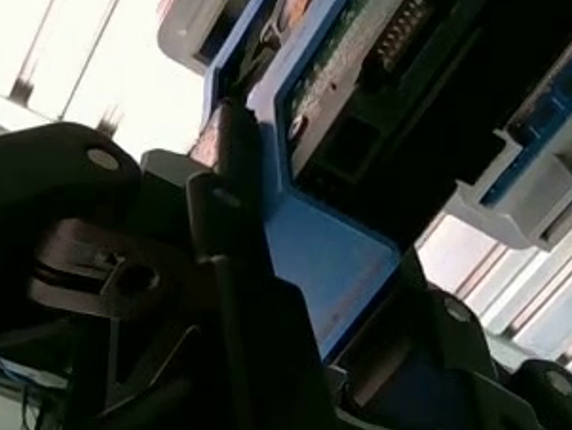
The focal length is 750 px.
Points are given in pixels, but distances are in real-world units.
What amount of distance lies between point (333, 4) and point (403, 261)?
0.052m

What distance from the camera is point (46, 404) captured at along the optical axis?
123.0 centimetres

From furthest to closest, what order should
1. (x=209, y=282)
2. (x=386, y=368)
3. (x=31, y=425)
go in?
(x=31, y=425)
(x=386, y=368)
(x=209, y=282)

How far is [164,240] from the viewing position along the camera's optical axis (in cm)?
11.0

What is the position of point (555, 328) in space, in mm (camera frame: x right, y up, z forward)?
(145, -61, 410)

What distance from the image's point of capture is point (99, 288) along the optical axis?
0.344 ft

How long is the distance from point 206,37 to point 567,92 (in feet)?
0.492

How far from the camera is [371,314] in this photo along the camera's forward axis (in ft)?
0.438

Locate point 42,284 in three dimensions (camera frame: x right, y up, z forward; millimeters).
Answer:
(-33, -10, 101)

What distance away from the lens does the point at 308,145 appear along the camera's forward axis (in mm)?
128

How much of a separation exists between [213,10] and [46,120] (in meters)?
0.098

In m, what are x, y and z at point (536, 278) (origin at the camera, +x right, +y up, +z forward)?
(0.129, -0.033, 0.393)

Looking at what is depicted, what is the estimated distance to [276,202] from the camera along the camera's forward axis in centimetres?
12.3

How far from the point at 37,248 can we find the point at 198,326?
0.026 meters

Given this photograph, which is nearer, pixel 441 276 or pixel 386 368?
pixel 386 368

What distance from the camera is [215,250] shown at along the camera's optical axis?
0.100m

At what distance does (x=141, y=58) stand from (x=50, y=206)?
23.8cm

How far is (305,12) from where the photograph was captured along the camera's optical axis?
0.561 ft

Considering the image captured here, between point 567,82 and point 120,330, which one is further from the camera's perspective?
point 567,82

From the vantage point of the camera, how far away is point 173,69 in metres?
0.327

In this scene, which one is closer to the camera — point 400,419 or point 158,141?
point 400,419

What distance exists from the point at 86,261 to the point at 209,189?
2.2 cm

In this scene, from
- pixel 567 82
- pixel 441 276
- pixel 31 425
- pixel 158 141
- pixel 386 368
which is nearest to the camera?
pixel 386 368
